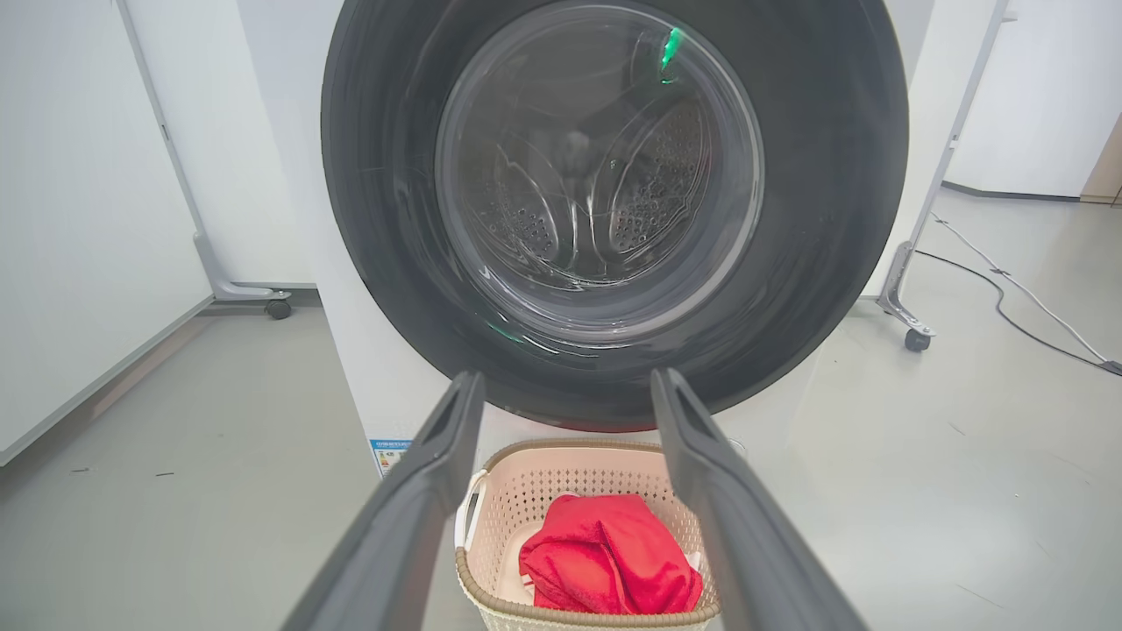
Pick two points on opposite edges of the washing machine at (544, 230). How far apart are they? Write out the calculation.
Actual size: about 49.6 cm
Endpoints: (302, 230), (889, 230)
Size in pixels = 889 - 302 = 587 px
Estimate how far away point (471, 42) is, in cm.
33.3
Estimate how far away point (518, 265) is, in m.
0.459
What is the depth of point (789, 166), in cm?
34.8
